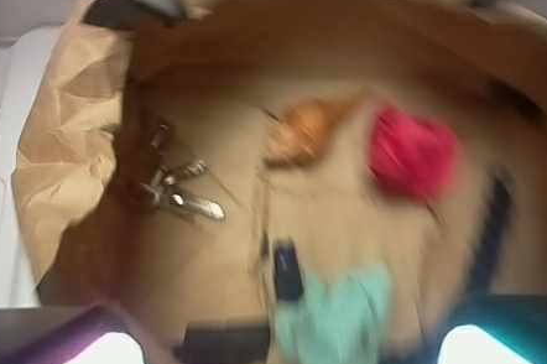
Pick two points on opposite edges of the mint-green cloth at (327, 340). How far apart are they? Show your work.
Actual size ≈ 5.6 cm
Edge pixels: (275, 329), (379, 352)
Apparent size = √((379 − 275)² + (352 − 329)²) = 107 px
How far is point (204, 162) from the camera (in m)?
0.255
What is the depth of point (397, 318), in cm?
23.9
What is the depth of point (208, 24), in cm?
22.6
